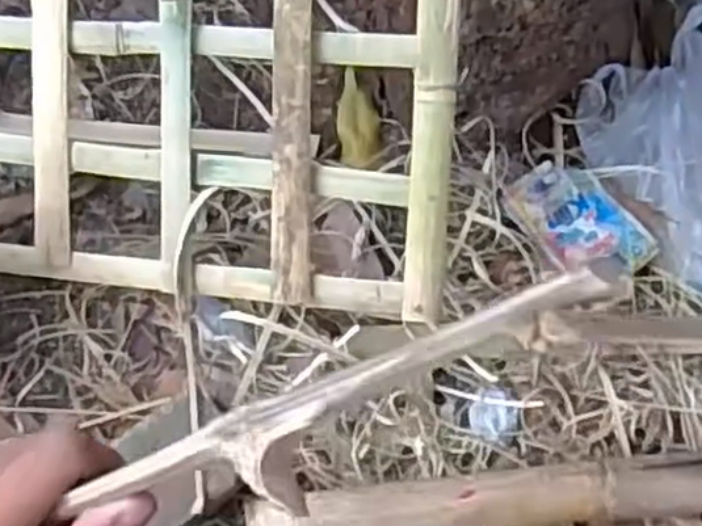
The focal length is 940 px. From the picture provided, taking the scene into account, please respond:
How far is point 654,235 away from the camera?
89.7 centimetres

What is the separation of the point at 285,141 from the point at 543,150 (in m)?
0.316

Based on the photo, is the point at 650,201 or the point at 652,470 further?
the point at 650,201

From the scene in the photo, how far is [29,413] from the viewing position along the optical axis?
2.585 ft

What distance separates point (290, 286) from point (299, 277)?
0.033 feet

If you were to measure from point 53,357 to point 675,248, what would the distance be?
22.60 inches

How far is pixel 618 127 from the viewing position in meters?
0.900

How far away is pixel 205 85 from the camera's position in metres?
0.926

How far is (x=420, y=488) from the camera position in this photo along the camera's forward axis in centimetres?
74.4

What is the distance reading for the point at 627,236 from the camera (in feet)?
2.886

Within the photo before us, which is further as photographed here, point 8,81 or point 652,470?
point 8,81

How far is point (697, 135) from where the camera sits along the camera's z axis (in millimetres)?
890

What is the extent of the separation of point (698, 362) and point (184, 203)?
45.4 cm

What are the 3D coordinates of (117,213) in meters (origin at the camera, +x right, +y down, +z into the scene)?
(-0.218, -0.047, 0.875)

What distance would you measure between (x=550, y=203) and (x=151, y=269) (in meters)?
0.375

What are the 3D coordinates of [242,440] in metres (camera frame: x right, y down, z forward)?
(-0.030, 0.047, 0.263)

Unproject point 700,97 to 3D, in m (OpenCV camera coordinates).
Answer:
(0.328, -0.157, 0.886)

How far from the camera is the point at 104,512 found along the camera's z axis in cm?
30.1

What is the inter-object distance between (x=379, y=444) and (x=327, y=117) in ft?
1.047

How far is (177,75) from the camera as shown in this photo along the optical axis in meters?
0.717

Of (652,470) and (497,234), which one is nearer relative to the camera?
(652,470)
